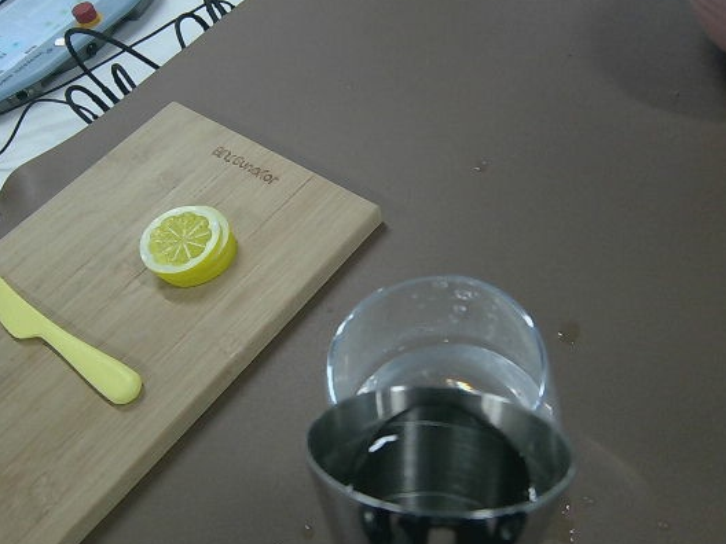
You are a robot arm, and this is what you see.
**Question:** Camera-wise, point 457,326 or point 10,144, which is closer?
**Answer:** point 457,326

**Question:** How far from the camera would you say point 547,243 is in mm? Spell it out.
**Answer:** four hundred thirty-two millimetres

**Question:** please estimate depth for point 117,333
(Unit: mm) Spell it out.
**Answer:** four hundred thirty millimetres

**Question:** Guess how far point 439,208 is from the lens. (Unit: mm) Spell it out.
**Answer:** four hundred sixty-seven millimetres

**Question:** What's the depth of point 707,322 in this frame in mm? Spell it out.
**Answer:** three hundred eighty millimetres

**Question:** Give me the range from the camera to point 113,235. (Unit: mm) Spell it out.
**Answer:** four hundred eighty-five millimetres

